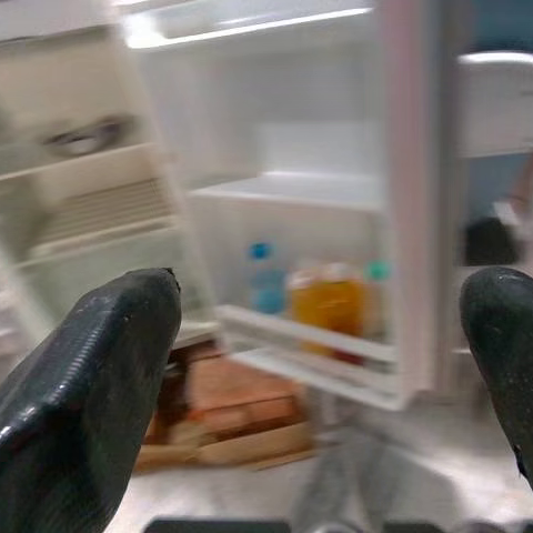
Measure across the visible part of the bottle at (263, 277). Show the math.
True span ≈ 5.4 cm
Edge pixels: (252, 278), (284, 277)
Span in the image = √((284 − 252)² + (278 − 277)²) = 32 px
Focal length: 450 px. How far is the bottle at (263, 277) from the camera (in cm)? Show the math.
Distance from the camera = focal length × true span ÷ span in the image = 450 × 5.4 ÷ 32 = 75.9 cm
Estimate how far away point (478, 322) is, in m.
0.093
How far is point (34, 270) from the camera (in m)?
0.819
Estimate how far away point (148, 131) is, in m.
0.624
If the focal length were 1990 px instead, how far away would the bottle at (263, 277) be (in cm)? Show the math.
Distance from the camera = focal length × true span ÷ span in the image = 1990 × 5.4 ÷ 32 = 335.8 cm
